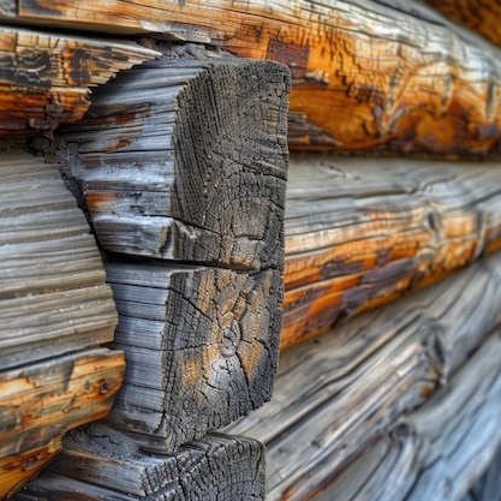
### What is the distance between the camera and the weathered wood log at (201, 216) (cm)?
Roughly 123.9 cm.

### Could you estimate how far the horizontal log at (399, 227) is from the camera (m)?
Roughly 1.748 m.

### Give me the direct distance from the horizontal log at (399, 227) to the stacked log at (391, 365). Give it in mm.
Roughly 217 mm.

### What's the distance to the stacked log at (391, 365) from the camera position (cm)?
Roughly 181.6 cm.

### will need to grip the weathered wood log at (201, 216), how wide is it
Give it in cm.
Roughly 18.5 cm.

